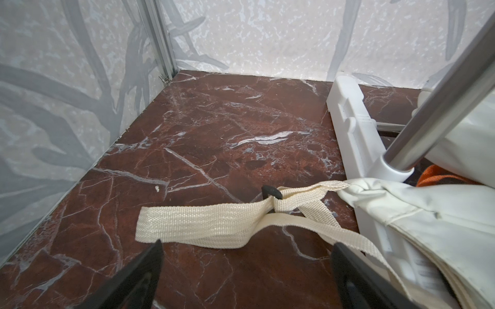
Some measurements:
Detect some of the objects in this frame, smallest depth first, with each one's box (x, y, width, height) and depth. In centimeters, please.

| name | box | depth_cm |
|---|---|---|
| orange strap | [416, 165, 65, 22] | 15.2 |
| beige webbing strap | [136, 181, 275, 118] | 16.7 |
| white plastic base | [326, 76, 133, 232] | 19.0 |
| metal pole | [137, 0, 41, 82] | 34.1 |

